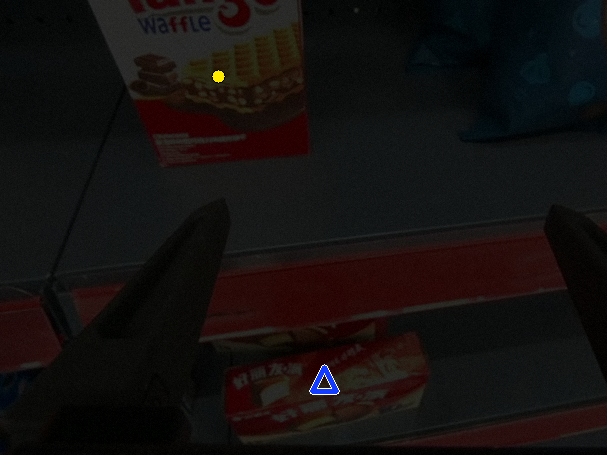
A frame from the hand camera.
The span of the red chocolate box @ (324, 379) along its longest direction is 237 mm.
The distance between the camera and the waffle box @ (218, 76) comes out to 234 mm.
